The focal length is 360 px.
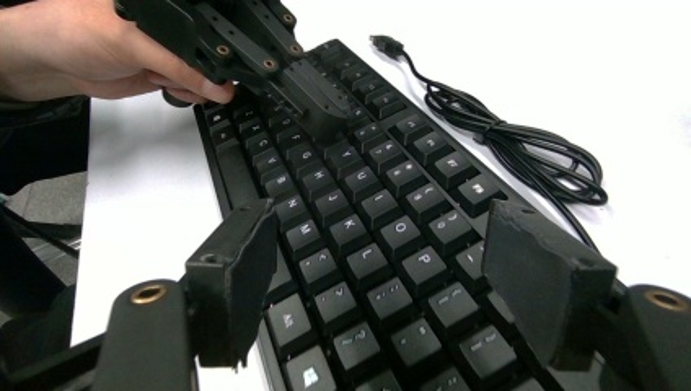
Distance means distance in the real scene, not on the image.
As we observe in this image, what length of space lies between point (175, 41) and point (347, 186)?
0.113m

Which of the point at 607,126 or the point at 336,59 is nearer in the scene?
the point at 607,126

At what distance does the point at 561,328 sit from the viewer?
6.3 cm

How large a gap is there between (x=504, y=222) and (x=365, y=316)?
3.00 inches

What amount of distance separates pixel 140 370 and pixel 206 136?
219 mm

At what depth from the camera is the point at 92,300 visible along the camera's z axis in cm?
19.2

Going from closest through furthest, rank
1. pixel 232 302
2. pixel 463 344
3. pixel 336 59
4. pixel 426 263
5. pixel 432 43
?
pixel 232 302, pixel 463 344, pixel 426 263, pixel 336 59, pixel 432 43

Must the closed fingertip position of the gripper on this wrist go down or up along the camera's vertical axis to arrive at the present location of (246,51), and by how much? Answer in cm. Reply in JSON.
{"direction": "up", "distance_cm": 8.0}

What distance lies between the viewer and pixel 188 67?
0.641 feet

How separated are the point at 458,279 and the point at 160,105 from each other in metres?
0.300

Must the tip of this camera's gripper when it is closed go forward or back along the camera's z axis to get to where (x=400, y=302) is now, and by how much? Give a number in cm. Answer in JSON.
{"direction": "forward", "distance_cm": 2.2}

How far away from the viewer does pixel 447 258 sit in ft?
0.479

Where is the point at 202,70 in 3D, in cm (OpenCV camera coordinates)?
(-7.5, -6.6, 18.6)

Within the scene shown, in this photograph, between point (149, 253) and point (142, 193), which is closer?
point (149, 253)

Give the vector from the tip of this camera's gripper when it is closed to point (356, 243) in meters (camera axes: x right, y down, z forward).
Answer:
(-0.004, 0.015, 0.045)

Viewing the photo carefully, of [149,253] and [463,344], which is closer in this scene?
[463,344]

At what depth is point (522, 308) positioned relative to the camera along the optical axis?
0.075 meters

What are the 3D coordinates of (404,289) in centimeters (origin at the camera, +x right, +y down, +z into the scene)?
(2.3, 3.6, 13.8)

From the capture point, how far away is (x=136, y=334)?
0.054 metres

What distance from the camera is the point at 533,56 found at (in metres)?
0.251

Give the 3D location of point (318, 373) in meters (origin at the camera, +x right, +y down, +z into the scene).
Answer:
(-0.009, 0.064, 0.126)

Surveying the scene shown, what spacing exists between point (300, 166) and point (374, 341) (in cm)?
10.3

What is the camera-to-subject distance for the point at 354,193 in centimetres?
17.5

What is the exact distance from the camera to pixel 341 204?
172 mm

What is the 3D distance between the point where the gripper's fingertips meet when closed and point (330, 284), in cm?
4.9

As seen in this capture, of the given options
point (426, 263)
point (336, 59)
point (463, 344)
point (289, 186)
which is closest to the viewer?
point (463, 344)

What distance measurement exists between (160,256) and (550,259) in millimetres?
199
